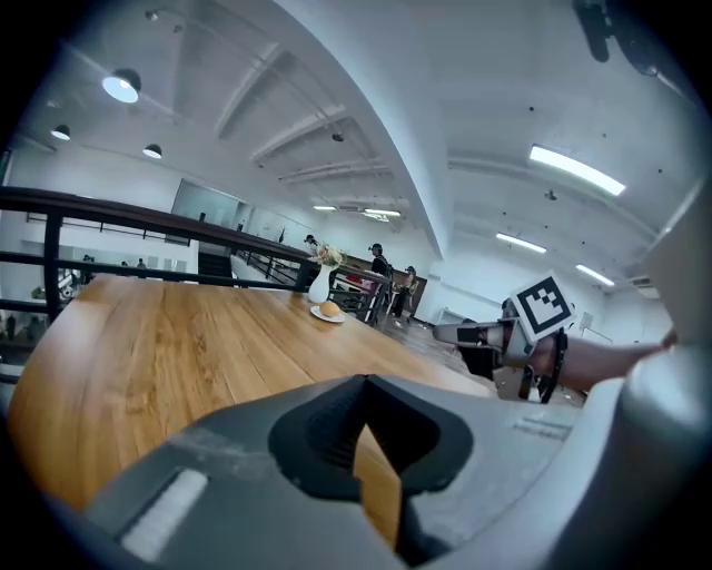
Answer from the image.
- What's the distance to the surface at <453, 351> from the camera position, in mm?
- 3266 millimeters.
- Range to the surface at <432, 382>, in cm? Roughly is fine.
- 43 centimeters.
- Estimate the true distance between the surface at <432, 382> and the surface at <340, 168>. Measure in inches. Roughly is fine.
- 189 inches.
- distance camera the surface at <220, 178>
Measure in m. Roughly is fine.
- 3.84 meters.
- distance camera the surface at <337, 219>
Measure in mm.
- 6210 millimeters.
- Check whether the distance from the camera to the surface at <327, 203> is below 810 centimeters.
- Yes.
